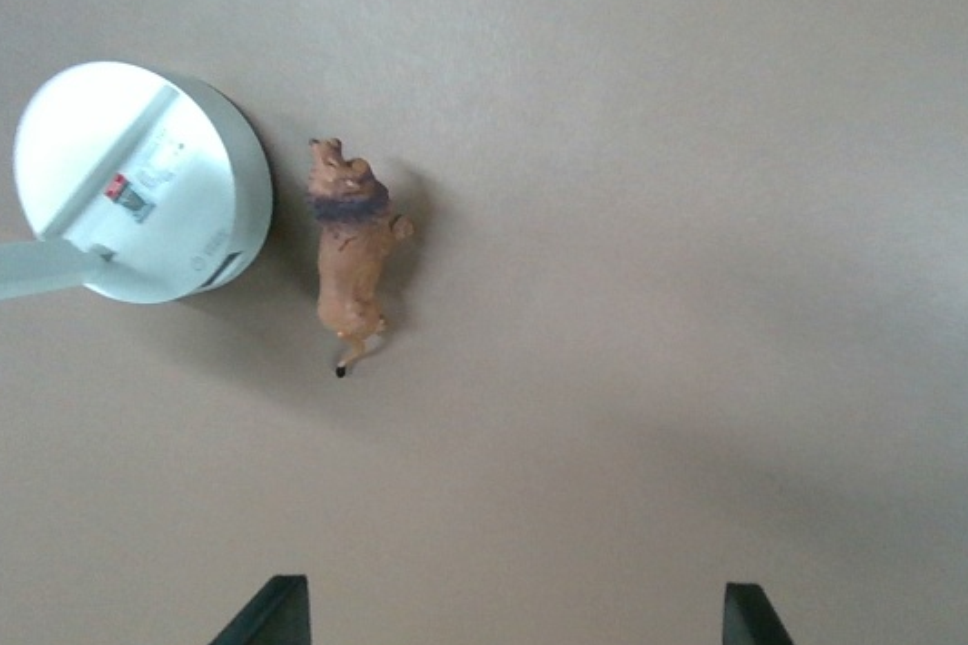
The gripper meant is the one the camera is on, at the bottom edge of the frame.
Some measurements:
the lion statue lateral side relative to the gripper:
Left
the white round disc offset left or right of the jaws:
Left 0.20 m
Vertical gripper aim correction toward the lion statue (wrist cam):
Up
